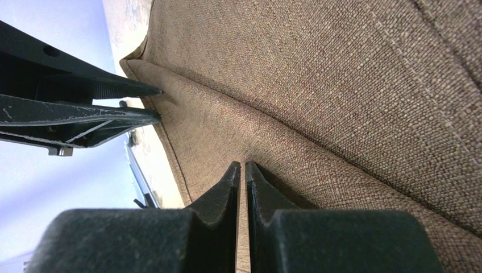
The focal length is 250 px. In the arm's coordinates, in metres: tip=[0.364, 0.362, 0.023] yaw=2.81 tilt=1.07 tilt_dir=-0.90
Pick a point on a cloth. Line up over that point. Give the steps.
Cloth: at (323, 89)
Going straight down, the gripper lands at: (248, 164)
Gap right in the image ≈ 0.049 m
Gap up in the image ≈ 0.054 m
Image right, in the arm's axes = (cos(yaw), sin(yaw)) = (cos(2.81), sin(2.81)) = (-0.946, 0.326)
Image up, in the arm's axes = (-sin(yaw), cos(yaw)) = (-0.326, -0.946)
Move = gap right × image right + gap up × image up = 0.049 × (-0.946, 0.326) + 0.054 × (-0.326, -0.946) = (-0.064, -0.035) m
Goal = tip + move = (0.364, 0.362) + (-0.064, -0.035) = (0.300, 0.327) m
Length of the move = √((-0.064)² + (-0.035)²) = 0.073 m
Lined up to begin with (within 0.02 m)? 0.073 ≥ 0.02, so no
